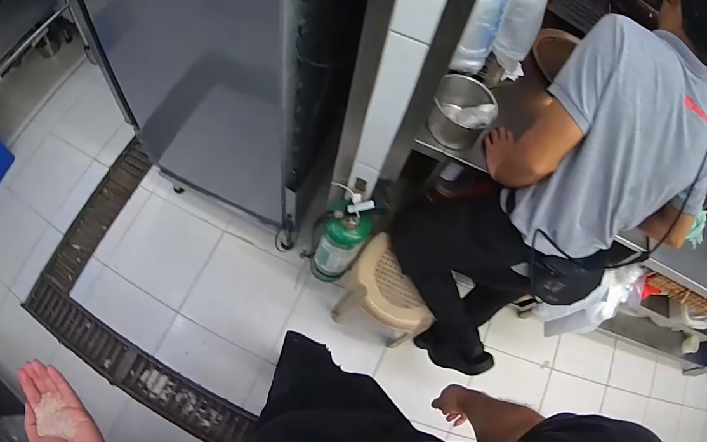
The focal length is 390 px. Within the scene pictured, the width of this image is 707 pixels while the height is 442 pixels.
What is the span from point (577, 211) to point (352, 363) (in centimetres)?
105.1

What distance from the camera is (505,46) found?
848 millimetres

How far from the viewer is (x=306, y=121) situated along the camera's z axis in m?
0.869

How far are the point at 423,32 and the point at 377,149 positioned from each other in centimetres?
33.7

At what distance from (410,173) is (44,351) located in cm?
169.5

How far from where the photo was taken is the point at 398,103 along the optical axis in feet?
2.283

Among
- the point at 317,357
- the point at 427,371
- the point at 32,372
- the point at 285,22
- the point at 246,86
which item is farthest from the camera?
the point at 246,86

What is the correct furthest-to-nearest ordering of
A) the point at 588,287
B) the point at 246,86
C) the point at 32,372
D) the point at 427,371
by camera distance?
the point at 246,86 > the point at 427,371 > the point at 588,287 > the point at 32,372

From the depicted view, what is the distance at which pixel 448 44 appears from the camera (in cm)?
55.4

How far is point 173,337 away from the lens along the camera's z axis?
1.423 metres

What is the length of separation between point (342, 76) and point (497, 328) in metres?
1.370

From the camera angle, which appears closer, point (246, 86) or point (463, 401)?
point (463, 401)

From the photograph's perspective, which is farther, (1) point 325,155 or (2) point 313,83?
(1) point 325,155

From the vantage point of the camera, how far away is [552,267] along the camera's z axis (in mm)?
716

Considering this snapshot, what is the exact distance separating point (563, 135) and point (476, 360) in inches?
28.22

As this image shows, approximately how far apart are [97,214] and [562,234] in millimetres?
1831

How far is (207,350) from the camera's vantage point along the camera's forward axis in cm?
143.2

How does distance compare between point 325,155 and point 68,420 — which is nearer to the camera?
point 68,420

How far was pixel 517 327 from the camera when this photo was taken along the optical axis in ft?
5.486

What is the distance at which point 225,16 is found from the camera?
147.4 centimetres

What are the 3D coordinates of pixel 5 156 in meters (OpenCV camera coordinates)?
(-1.787, -0.276, 1.400)

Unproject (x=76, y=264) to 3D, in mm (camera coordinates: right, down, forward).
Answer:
(-1248, 240, 1451)

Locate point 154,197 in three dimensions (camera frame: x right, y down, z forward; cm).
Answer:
(-87.2, -8.7, 156.6)
